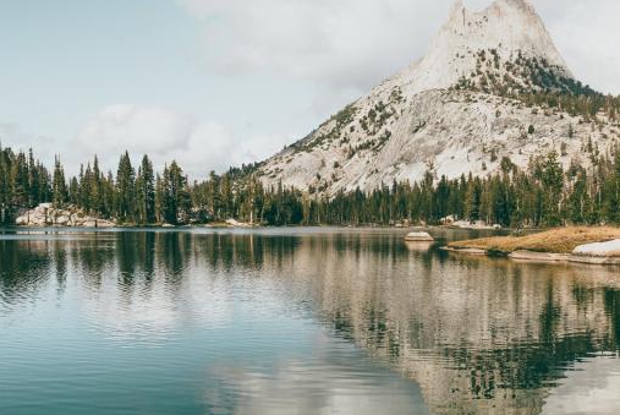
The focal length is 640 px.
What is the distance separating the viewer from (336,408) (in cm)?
2199

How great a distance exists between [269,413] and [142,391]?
18.6ft

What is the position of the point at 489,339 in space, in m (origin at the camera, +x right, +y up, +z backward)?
(9.47, -6.96, -32.66)

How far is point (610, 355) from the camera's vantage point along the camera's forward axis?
2858 centimetres

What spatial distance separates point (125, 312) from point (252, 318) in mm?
8671

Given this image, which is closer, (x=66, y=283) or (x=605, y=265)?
(x=66, y=283)

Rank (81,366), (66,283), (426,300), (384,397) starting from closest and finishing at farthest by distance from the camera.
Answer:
(384,397)
(81,366)
(426,300)
(66,283)

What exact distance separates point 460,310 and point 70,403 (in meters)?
26.2

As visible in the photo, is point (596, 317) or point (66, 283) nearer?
point (596, 317)

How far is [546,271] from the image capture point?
223ft

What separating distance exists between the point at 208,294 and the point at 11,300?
13.5m

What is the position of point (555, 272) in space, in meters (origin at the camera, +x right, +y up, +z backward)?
(26.71, -7.12, -66.56)

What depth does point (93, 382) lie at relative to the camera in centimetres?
2603

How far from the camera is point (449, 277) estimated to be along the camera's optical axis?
63.1 m

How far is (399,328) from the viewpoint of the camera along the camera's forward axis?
36.1m

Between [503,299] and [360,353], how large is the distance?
67.5 ft

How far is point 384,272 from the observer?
229ft

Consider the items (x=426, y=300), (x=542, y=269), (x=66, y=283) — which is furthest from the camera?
(x=542, y=269)

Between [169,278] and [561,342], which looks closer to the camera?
[561,342]

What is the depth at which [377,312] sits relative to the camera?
137 feet

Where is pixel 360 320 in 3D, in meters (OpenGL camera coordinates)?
(3.19, -6.95, -39.33)

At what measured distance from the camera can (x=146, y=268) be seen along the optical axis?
73211mm

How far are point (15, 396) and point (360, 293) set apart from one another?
31.2m
